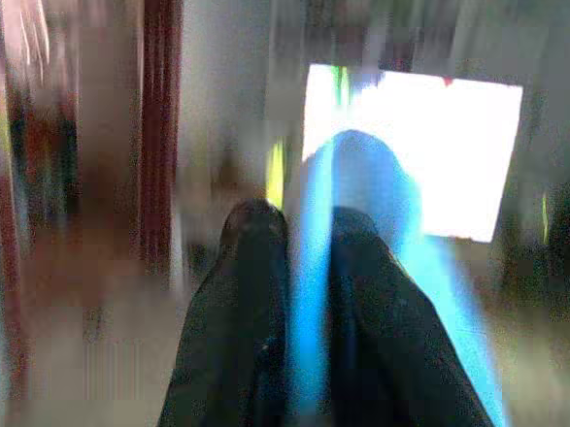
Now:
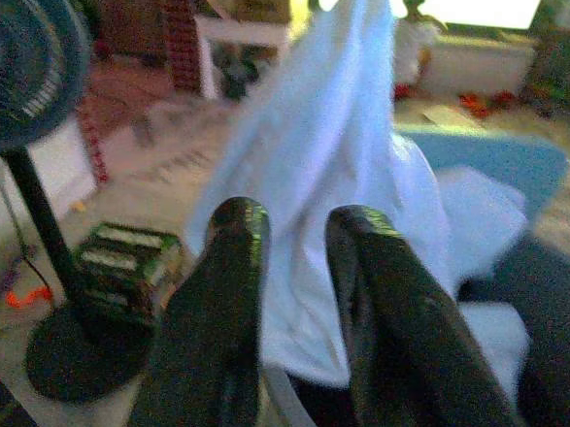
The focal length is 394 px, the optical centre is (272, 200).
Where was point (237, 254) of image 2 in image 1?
on the gripper
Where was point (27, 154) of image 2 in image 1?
out of view
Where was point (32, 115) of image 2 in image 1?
out of view
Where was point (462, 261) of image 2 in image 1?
out of view
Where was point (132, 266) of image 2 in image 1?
out of view
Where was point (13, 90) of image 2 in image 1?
out of view
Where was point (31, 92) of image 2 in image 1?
out of view
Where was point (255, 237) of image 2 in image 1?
on the gripper
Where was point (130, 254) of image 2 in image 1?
out of view
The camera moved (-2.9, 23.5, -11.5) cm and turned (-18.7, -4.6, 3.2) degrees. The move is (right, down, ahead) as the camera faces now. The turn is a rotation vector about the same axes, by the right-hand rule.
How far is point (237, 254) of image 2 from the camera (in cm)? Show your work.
Same point in image 1: it moves with the camera, so can't triangulate
Estimated depth ≈ 7.2 cm
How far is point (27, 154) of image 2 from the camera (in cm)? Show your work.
Same point in image 1: out of view, so can't triangulate
Estimated depth ≈ 67.7 cm
